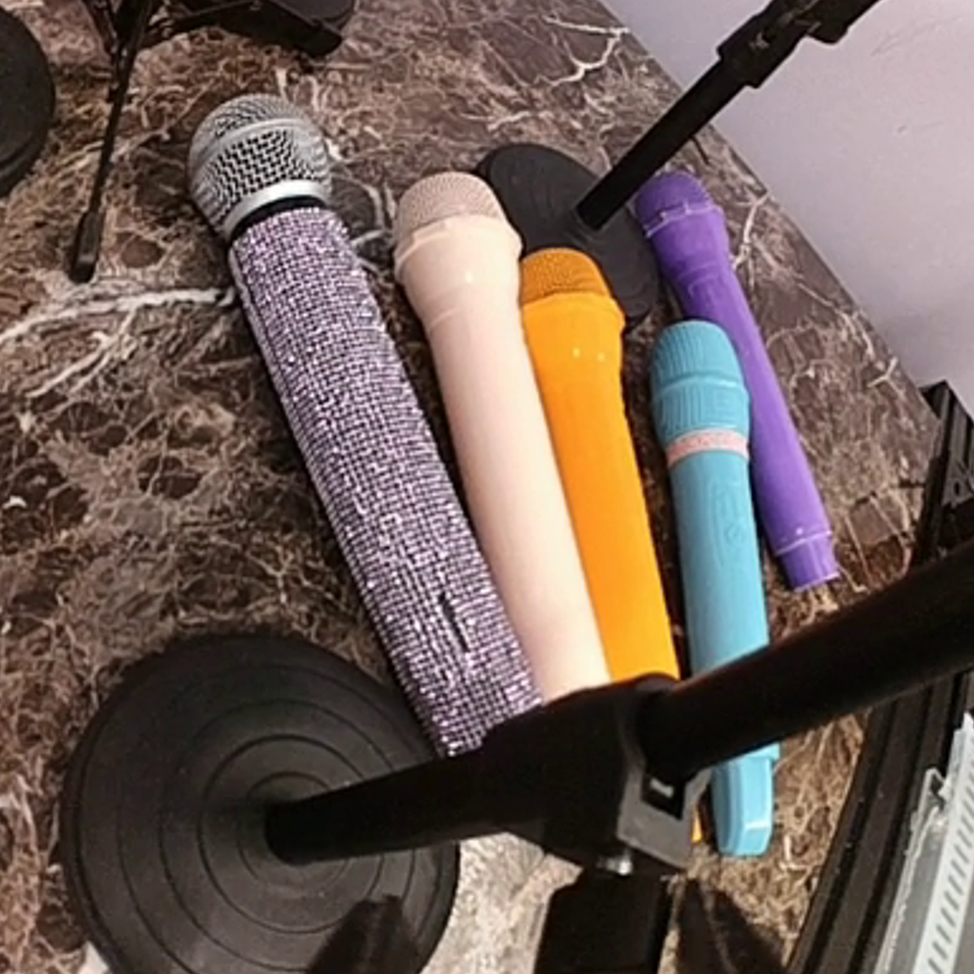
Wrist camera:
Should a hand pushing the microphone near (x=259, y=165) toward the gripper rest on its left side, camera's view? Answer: yes
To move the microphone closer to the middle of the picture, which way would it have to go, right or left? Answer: right
